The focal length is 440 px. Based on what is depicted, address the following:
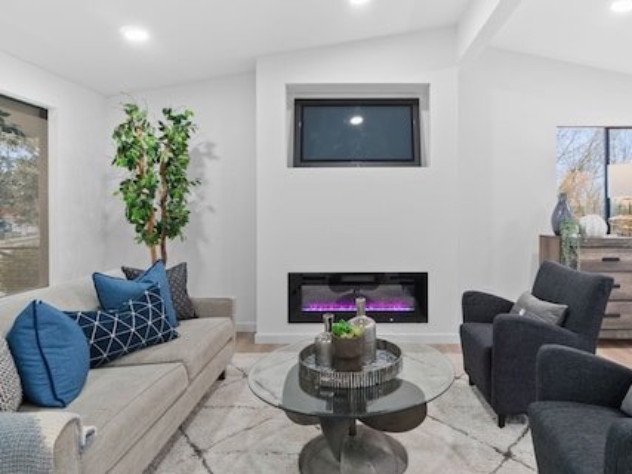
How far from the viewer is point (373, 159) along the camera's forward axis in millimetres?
4115

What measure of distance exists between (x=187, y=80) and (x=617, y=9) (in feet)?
12.4

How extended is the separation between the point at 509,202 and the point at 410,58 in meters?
1.69

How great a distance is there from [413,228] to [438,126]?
959 millimetres

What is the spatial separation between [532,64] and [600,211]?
162cm

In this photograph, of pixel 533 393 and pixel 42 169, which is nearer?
pixel 533 393

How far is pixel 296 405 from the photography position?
1893mm

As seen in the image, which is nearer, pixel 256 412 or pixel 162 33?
pixel 256 412

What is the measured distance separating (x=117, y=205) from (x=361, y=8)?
3.06 metres

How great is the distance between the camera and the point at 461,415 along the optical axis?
2.58m

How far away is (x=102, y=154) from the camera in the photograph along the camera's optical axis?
4.56m

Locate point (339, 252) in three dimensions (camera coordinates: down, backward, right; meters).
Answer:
(0.13, -4.04, 0.23)

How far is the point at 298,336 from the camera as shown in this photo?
4.12 m

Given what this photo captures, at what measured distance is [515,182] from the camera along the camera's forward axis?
13.8ft

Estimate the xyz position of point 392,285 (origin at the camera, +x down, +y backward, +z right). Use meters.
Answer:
(0.44, -4.10, 0.73)

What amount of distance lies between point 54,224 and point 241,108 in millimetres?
1940

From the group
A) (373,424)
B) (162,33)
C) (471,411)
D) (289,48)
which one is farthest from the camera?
(289,48)

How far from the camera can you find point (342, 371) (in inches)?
83.0

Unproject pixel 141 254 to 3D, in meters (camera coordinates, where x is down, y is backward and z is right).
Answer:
(0.16, -4.65, -1.73)

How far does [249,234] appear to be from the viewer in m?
4.53

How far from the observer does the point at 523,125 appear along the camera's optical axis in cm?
417

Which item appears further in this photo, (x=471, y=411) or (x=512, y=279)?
(x=512, y=279)

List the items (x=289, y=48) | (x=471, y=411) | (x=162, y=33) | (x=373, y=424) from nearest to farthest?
(x=373, y=424) < (x=471, y=411) < (x=162, y=33) < (x=289, y=48)
